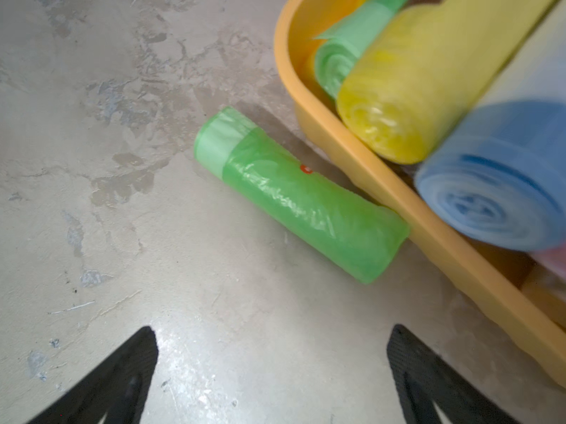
Distance from camera to point x=281, y=286 minus distance to point x=351, y=146: what is it?
A: 3.9 cm B: 6.0 cm C: 2.5 cm D: 9.3 cm
B
Would you say point x=261, y=264 is behind point x=201, y=64, depth-wise, from the camera's view?
A: Yes B: No
B
Work out whether the green roll at x=298, y=197 or point x=473, y=101 is the more distant one.
A: the green roll at x=298, y=197 B: point x=473, y=101
A
Estimate the true distance between the green roll at x=298, y=197 and point x=351, y=146.
A: 2.9 cm B: 5.0 cm
B
For this photo, is point x=484, y=65 or point x=289, y=284 closer to the camera?
A: point x=289, y=284 B: point x=484, y=65
B
